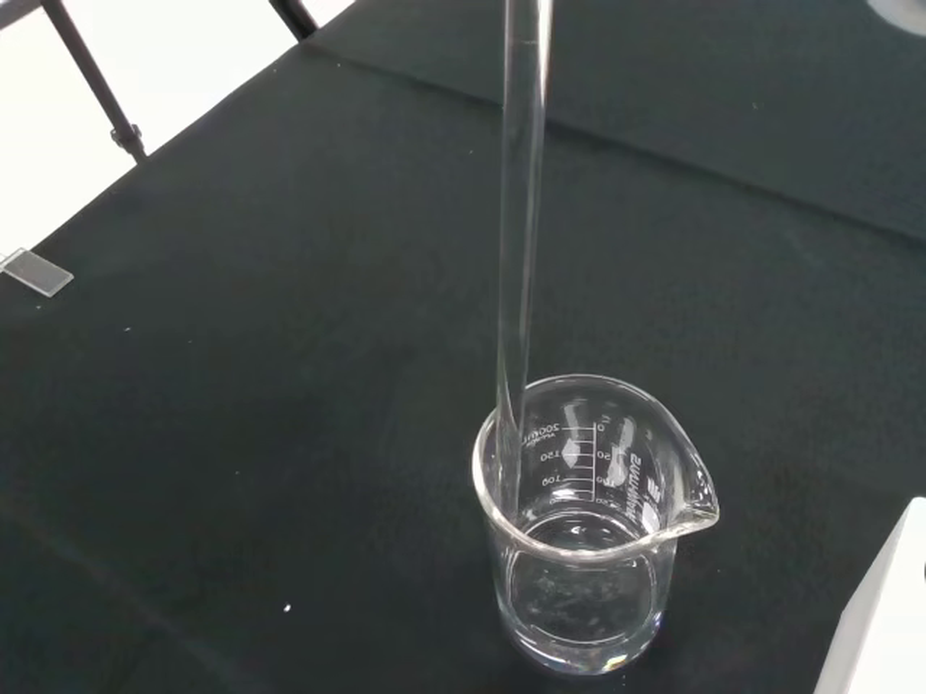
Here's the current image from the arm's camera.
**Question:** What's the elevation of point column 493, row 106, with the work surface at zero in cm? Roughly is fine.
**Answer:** roughly 0 cm

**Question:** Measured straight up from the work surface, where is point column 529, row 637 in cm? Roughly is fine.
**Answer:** roughly 2 cm

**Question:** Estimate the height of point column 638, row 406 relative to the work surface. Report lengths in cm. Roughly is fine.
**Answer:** roughly 9 cm

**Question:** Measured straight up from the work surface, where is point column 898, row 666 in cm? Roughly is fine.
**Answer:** roughly 9 cm

